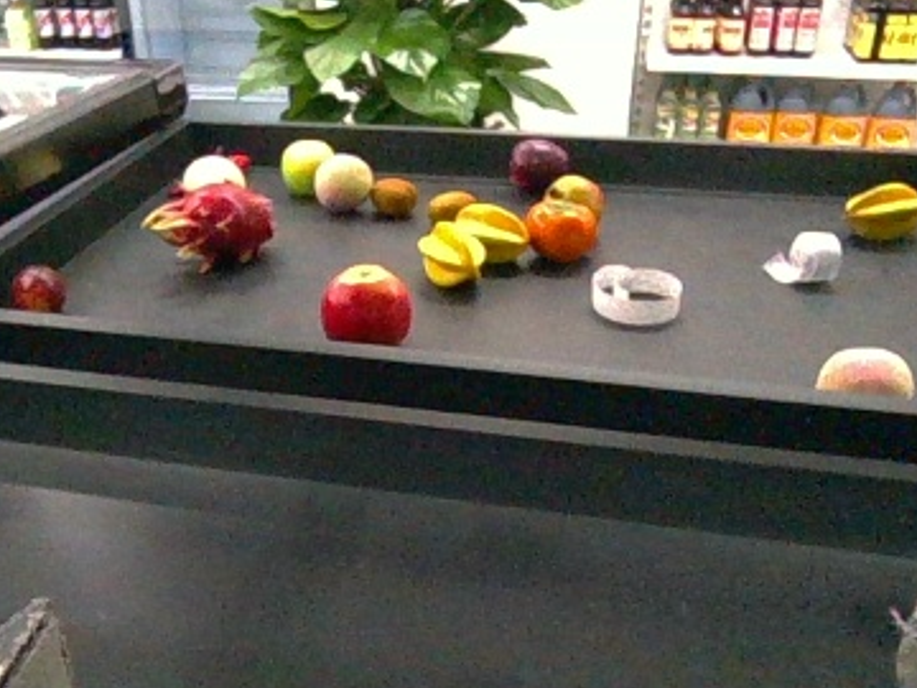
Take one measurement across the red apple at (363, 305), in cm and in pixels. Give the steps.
Actual span ≈ 9.4 cm
Edges: (322, 305), (411, 305)
Apparent span = 411 - 322 = 89 px
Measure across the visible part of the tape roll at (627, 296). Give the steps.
Actual span ≈ 9.6 cm
Edges: (592, 292), (678, 300)
Apparent span = sqrt((678 - 592)^2 + (300 - 292)^2) = 86 px
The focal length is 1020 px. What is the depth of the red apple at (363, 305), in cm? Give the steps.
Depth = focal length * actual span / apparent span = 1020 * 9.4 / 89 = 107.7 cm
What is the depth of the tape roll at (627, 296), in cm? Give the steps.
Depth = focal length * actual span / apparent span = 1020 * 9.6 / 86 = 113.9 cm
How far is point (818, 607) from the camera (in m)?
0.705
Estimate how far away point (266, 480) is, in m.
0.858
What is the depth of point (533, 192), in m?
1.507
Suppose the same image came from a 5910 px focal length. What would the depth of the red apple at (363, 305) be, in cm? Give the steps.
Depth = focal length * actual span / apparent span = 5910 * 9.4 / 89 = 624.2 cm
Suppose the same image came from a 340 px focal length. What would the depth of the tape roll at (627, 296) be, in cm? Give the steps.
Depth = focal length * actual span / apparent span = 340 * 9.6 / 86 = 38.0 cm
